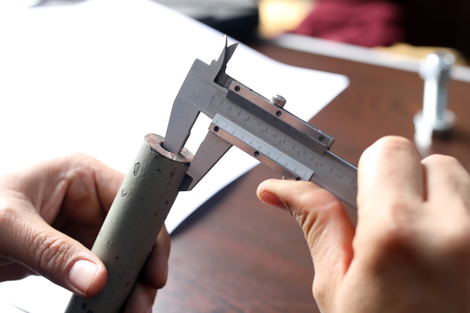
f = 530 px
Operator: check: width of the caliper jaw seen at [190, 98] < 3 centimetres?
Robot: yes
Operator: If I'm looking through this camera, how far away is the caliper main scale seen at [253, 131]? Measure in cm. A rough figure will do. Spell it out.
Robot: twenty-four centimetres
